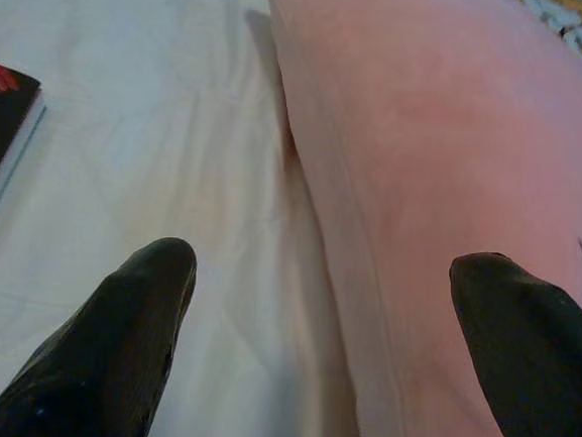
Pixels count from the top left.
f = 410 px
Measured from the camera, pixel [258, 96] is 30.7 centimetres away.
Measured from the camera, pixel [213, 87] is 29.3 centimetres away.
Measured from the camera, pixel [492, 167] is 16.9 centimetres away.
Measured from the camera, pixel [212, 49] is 31.3 centimetres away.
